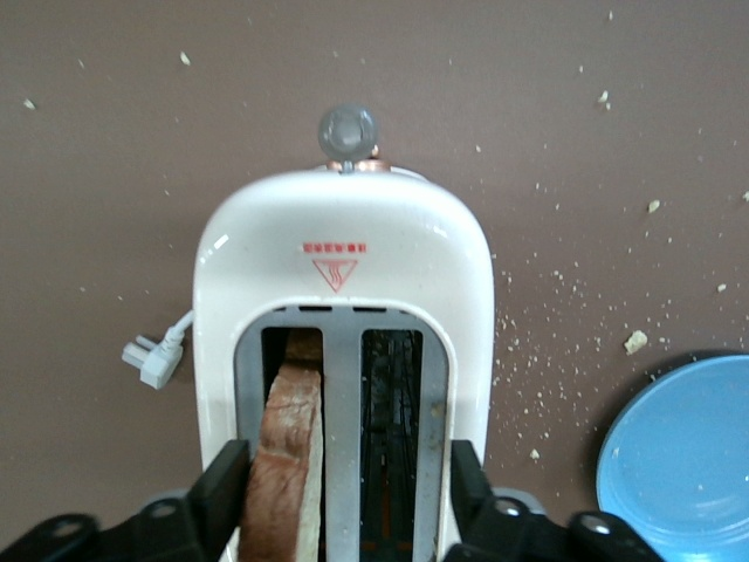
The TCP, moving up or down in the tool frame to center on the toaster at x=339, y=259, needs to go 7 cm up.
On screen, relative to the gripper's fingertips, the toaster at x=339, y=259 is higher.
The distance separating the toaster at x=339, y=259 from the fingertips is 7 cm.
